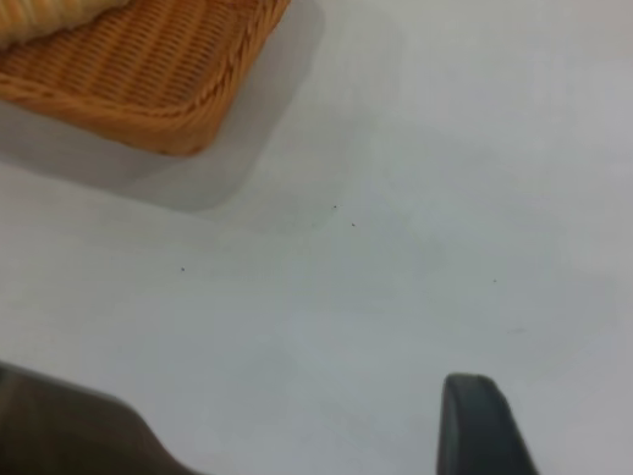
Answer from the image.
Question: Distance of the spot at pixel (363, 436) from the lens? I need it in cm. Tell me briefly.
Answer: I'd estimate 41.0 centimeters.

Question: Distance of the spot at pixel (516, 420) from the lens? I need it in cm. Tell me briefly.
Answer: I'd estimate 41.8 centimeters.

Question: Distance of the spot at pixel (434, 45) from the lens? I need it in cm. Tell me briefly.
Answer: I'd estimate 53.4 centimeters.

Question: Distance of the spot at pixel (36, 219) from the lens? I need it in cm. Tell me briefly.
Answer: I'd estimate 45.9 centimeters.

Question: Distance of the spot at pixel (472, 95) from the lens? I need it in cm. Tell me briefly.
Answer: I'd estimate 51.6 centimeters.

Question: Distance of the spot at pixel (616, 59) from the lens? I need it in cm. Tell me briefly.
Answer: I'd estimate 53.4 centimeters.

